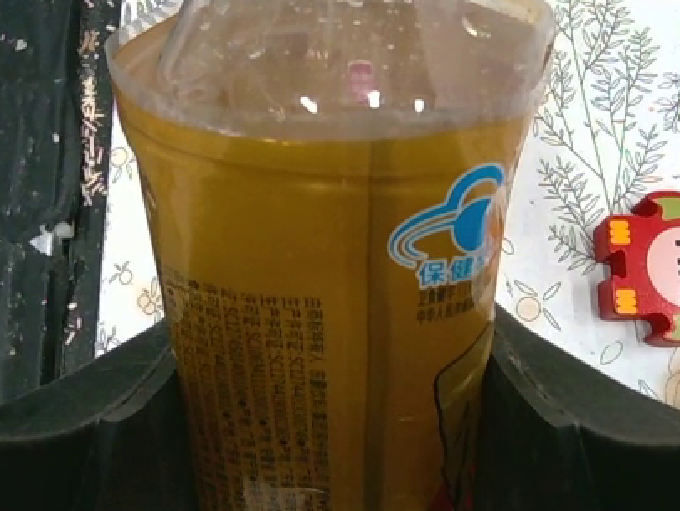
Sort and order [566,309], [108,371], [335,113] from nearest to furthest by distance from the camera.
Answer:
[335,113] → [108,371] → [566,309]

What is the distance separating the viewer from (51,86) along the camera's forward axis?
293 mm

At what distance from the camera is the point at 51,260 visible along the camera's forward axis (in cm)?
27.7

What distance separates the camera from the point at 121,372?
0.302 ft

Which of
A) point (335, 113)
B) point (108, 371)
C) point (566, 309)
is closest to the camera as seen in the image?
point (335, 113)

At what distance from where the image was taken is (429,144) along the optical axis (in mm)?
67

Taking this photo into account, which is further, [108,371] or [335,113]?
[108,371]

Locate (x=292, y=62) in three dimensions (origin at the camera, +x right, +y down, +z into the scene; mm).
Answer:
(-5, -21, 71)

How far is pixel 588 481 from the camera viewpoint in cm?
5.8

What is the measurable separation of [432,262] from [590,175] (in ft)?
0.677

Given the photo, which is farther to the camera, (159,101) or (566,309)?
(566,309)

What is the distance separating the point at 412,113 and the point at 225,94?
20 mm

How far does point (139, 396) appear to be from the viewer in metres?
0.084

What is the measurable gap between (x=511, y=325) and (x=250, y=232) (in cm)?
5.7

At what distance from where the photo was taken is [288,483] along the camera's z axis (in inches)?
3.80

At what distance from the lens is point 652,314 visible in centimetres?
22.8

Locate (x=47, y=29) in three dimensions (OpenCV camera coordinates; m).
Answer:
(-0.137, -0.106, 0.301)

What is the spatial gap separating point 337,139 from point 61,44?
0.918 ft

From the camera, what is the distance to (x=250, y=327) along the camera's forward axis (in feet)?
0.265

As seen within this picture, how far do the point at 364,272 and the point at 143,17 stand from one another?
25.9cm

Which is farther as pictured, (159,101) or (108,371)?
(108,371)

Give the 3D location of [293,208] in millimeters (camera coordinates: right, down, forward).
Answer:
(-5, -5, 70)
